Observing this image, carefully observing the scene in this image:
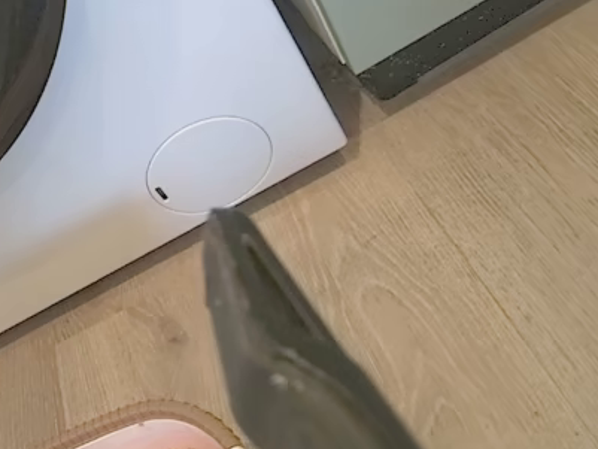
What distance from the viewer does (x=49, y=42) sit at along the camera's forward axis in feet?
1.51

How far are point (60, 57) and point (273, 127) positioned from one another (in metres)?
0.20

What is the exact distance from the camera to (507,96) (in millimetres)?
707

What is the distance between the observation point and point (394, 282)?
647mm

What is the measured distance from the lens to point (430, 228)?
0.66m

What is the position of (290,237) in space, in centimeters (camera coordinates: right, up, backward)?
(-1.0, -1.2, -70.2)

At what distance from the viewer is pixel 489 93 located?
715 mm

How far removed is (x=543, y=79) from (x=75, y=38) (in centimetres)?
40.5

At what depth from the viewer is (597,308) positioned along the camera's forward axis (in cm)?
58.8

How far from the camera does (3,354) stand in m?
0.74

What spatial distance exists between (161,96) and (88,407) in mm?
295

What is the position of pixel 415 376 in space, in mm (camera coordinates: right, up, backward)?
(76, -106, -604)

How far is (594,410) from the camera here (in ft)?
1.82

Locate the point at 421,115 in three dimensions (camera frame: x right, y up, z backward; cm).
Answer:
(10.5, 9.9, -72.6)

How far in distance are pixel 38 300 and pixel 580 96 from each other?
19.75 inches

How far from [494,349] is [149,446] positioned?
9.90 inches

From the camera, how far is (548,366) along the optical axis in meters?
0.58

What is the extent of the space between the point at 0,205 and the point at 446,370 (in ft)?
1.18
